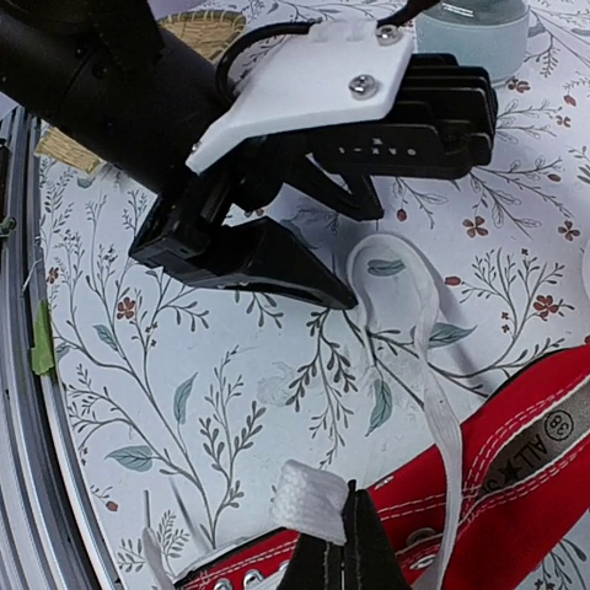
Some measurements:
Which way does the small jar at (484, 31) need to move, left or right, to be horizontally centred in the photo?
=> left
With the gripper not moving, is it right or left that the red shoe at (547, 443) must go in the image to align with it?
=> left
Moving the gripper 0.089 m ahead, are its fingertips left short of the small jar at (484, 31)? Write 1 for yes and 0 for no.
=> 1
